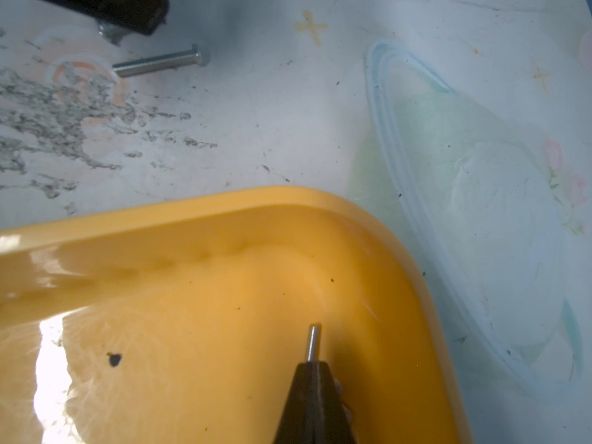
So which is further, pixel (77, 341) or pixel (484, 95)?
=> Pixel (484, 95)
What's the camera's distance to pixel (490, 82)?
=> Approximately 211 mm
What's the camera's distance to pixel (509, 262)?
=> Approximately 180 mm
Depth of pixel (221, 118) from the viewer?
=> Approximately 147 mm
How far does pixel (521, 396) lie from the point of view of this shot?
=> Approximately 162 mm
How far does pixel (511, 310) lie from the point of view of this shot?
=> Approximately 173 mm
